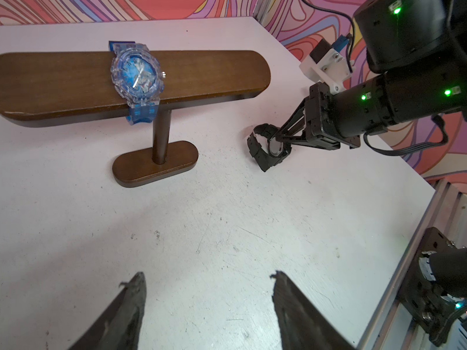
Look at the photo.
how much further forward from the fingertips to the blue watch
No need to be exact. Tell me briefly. Close to 10 cm.
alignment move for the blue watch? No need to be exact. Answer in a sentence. The move is 5 cm left and 8 cm up.
